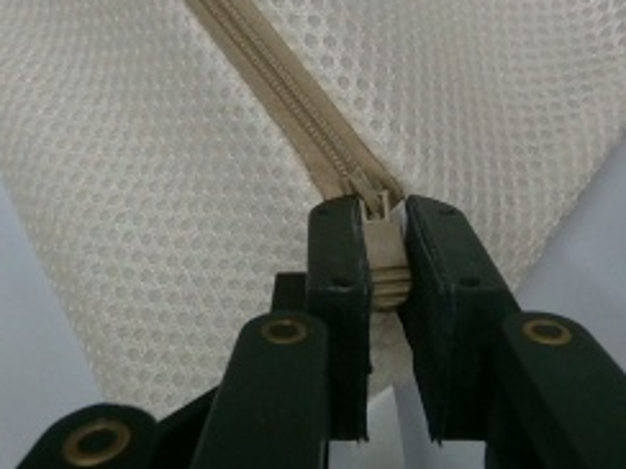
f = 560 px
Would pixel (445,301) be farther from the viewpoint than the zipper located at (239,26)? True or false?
false
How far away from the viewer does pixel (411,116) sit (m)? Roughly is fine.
around 0.12 m
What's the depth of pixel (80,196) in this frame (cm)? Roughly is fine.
around 13 cm
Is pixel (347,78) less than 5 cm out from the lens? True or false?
false
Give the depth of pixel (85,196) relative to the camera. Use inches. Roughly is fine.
around 5 in
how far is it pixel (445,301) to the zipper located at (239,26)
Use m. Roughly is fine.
around 0.08 m
